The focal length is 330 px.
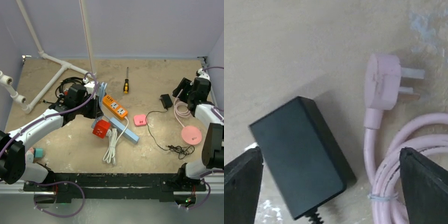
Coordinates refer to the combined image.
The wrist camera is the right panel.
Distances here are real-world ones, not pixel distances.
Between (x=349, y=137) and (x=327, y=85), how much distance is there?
4.3 cm

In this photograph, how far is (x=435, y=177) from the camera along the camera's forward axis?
103 mm

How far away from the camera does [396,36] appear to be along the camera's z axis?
0.235 meters

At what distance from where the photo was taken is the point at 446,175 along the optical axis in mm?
106

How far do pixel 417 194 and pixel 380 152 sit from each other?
117mm

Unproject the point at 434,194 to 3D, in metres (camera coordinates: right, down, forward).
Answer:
(0.029, 0.025, 0.099)

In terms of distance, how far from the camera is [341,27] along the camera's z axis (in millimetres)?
249

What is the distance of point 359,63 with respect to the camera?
24.3cm

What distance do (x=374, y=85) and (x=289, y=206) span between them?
0.095 meters

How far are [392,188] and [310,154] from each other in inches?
2.26

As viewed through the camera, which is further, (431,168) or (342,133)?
(342,133)

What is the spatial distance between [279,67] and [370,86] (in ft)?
0.290

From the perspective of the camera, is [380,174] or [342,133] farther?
[342,133]

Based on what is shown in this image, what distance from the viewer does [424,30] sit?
22.9 centimetres

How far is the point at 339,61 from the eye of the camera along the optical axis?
9.77 inches

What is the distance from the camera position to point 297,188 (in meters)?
0.215

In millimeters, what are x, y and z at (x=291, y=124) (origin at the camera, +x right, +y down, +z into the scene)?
(-30, 8, 221)

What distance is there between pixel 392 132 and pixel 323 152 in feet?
0.175

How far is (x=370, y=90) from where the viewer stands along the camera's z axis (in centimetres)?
21.0

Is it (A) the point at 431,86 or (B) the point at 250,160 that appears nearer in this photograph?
(B) the point at 250,160

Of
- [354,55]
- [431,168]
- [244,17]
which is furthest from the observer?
[244,17]

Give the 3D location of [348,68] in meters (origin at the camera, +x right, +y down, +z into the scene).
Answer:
(0.009, -0.032, 0.246)

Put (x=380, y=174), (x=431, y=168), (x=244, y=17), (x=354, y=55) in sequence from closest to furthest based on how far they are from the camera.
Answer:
(x=431, y=168) → (x=380, y=174) → (x=354, y=55) → (x=244, y=17)
